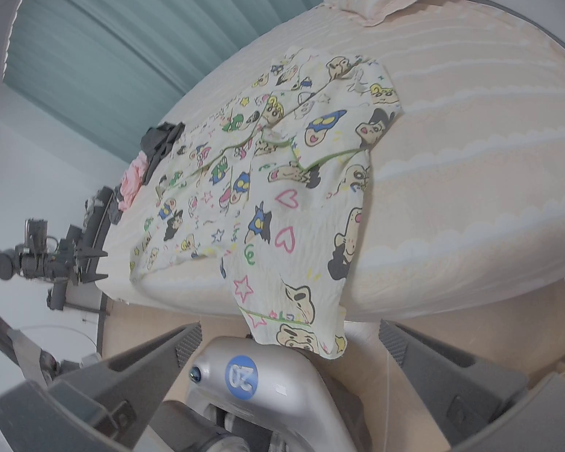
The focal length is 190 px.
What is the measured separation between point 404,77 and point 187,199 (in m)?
0.412

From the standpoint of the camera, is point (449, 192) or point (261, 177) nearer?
point (449, 192)

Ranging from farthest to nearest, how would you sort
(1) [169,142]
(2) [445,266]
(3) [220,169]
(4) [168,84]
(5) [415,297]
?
(4) [168,84], (1) [169,142], (3) [220,169], (5) [415,297], (2) [445,266]

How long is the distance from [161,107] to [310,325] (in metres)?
2.242

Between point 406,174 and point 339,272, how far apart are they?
0.106 meters

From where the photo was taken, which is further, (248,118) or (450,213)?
(248,118)

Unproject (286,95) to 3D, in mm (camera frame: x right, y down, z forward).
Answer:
(7, -214, 275)

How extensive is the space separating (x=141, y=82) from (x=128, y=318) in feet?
7.112

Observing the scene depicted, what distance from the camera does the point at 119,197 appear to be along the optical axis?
728mm

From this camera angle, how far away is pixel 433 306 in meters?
0.141

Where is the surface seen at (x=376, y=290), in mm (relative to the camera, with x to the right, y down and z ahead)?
(80, 55, 145)

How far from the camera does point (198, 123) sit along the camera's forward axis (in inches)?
21.68

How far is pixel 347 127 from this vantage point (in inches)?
6.77

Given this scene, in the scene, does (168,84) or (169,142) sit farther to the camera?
(168,84)

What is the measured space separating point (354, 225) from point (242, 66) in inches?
33.34

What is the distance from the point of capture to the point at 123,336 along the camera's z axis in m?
1.275

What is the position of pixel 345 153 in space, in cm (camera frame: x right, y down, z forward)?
(6.1, -7.1, 17.3)

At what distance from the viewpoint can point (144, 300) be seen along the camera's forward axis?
1.482 feet

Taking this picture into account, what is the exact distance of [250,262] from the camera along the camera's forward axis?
0.661 feet

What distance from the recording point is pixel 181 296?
295 millimetres

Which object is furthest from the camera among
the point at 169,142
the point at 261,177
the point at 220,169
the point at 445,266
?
the point at 169,142

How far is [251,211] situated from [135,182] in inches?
30.22

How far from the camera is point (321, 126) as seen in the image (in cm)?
19.0
